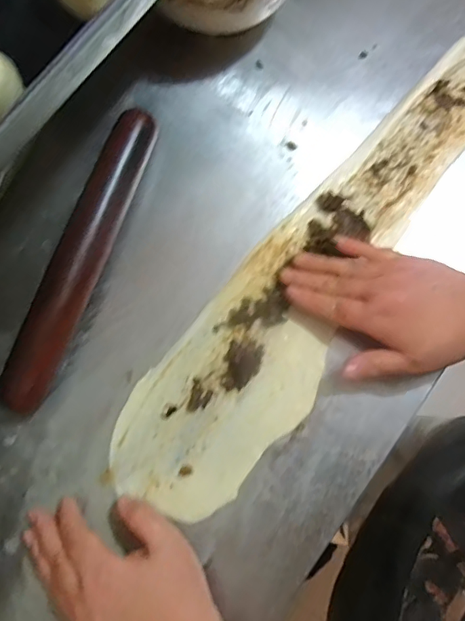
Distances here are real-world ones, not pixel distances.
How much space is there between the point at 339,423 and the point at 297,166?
234 mm

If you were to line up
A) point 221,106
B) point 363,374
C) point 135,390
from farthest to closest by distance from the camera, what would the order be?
point 221,106
point 135,390
point 363,374

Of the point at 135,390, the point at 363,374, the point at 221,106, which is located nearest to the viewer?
the point at 363,374

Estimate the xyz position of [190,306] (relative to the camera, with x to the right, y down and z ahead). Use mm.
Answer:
(-37, -4, 447)

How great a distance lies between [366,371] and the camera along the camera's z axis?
0.385 meters

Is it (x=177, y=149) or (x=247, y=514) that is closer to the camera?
(x=247, y=514)

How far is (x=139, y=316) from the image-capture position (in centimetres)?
44.5

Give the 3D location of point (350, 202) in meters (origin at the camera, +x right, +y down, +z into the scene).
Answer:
(0.107, -0.098, 0.447)

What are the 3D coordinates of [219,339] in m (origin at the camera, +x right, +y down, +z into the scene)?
(-0.011, 0.025, 0.434)

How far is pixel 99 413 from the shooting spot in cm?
43.5

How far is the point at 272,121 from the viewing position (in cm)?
47.8

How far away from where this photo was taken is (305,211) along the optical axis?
0.448m

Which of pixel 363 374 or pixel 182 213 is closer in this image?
pixel 363 374

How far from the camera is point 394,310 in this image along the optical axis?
1.247ft

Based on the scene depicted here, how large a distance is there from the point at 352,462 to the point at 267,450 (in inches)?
2.76

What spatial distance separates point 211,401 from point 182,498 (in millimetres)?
78

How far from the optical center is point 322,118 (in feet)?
1.558

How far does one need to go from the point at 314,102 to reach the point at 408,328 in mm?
246

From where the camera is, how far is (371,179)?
0.455m

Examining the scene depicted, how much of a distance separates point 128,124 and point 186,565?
367mm

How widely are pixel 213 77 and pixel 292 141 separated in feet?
0.348

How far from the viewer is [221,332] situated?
435mm
